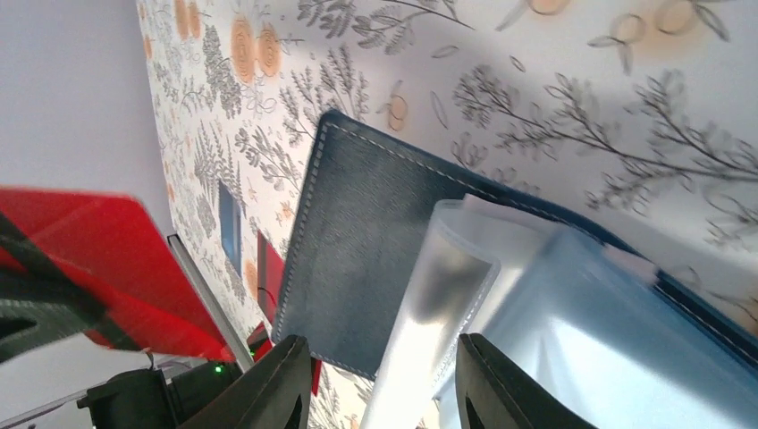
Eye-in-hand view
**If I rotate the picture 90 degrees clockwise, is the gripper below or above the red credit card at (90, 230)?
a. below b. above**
a. below

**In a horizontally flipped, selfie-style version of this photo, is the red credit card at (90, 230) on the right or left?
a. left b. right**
b. right

